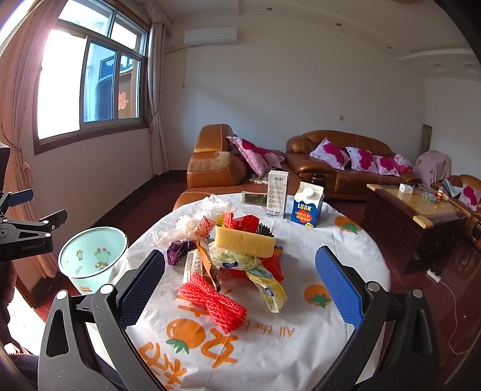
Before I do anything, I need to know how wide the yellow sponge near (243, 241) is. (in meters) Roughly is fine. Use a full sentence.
The true width of the yellow sponge near (243, 241) is 0.03 meters.

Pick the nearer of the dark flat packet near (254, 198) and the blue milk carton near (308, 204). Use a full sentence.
Of the dark flat packet near (254, 198) and the blue milk carton near (308, 204), the lower depth value goes to the blue milk carton.

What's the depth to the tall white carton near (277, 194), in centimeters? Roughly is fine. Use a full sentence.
From the viewpoint of this photo, the tall white carton near (277, 194) is 51 centimeters away.

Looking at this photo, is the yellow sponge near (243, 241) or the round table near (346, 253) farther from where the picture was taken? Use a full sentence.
Comparing how far the yellow sponge near (243, 241) and the round table near (346, 253) are from the camera, the farther is the round table.

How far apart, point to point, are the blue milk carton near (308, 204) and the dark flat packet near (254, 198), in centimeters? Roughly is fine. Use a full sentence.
The distance of the blue milk carton near (308, 204) from the dark flat packet near (254, 198) is about 19 centimeters.

